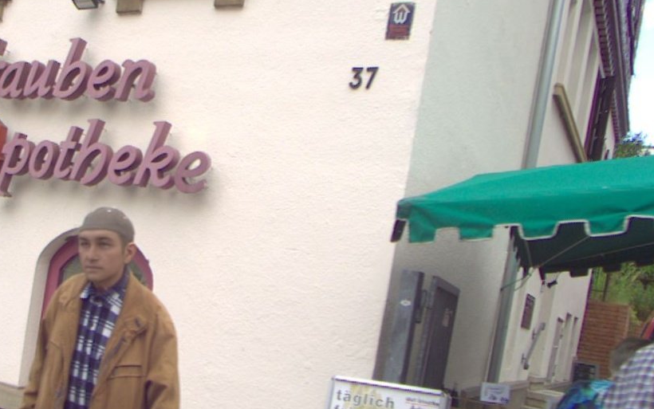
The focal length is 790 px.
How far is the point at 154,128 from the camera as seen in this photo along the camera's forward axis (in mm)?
5198

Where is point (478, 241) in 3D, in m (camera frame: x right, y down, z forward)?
(0.61, 0.16, 3.47)

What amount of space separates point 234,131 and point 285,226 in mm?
691

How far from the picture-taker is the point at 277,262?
4.73 metres

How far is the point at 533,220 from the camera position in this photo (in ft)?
11.3

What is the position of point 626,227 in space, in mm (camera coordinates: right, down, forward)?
(1110, 102, 3319)

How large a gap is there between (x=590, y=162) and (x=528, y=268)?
8.27 ft

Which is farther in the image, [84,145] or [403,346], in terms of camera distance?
[84,145]

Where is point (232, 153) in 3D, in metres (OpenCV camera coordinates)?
(-0.59, -0.31, 4.97)

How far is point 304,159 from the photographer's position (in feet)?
15.7

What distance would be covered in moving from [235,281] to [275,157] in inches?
29.7

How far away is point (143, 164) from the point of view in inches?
198

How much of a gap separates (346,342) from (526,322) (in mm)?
4991

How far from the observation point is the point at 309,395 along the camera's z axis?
14.9 feet

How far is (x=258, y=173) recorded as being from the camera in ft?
16.0

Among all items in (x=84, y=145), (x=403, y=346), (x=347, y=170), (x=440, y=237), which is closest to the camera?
(x=440, y=237)

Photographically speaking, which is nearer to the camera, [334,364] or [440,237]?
[440,237]

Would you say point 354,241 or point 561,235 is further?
point 354,241

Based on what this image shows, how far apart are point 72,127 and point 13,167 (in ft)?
1.69

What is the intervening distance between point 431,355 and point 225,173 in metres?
1.63

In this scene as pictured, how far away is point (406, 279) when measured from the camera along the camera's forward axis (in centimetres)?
445

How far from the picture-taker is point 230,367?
474cm

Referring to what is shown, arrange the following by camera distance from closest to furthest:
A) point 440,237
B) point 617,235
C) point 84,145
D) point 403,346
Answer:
1. point 617,235
2. point 440,237
3. point 403,346
4. point 84,145
